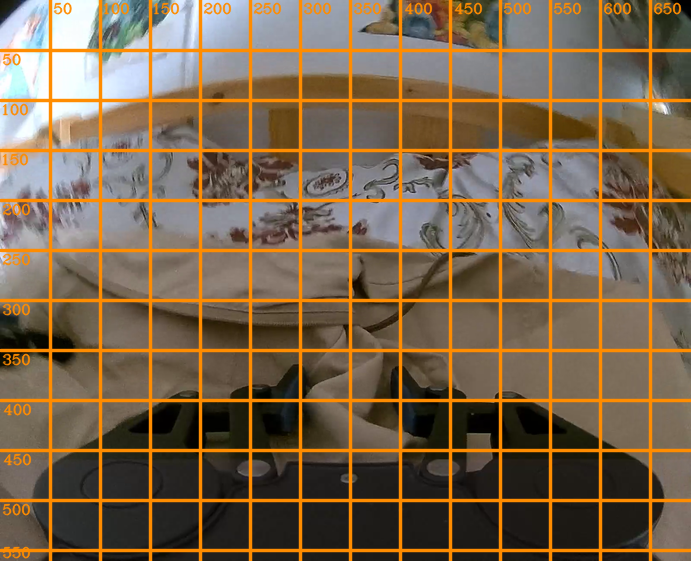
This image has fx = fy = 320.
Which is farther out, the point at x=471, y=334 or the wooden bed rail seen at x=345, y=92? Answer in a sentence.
Of the pair the point at x=471, y=334 and the wooden bed rail seen at x=345, y=92, the one farther out is the wooden bed rail seen at x=345, y=92.
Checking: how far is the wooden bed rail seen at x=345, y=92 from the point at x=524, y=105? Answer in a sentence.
The 3D distance between the wooden bed rail seen at x=345, y=92 and the point at x=524, y=105 comes to 26.8 cm.
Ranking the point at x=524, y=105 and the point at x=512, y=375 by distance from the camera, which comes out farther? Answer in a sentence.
Of the point at x=524, y=105 and the point at x=512, y=375, the more distant from the viewpoint is the point at x=524, y=105.
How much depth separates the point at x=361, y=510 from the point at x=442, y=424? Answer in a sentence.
Compared with the point at x=361, y=510, the point at x=442, y=424 is farther from the lens by 2.6 cm.
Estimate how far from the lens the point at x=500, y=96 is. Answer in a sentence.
The range from the camera to the point at x=500, y=96 is 37.0 cm.
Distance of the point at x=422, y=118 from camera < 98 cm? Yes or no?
Yes.
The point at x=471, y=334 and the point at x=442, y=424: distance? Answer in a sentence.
The point at x=471, y=334 and the point at x=442, y=424 are 11.0 cm apart.
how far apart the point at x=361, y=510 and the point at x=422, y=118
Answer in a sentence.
In the real scene, the point at x=361, y=510 and the point at x=422, y=118 are separated by 47.2 cm, point to point.
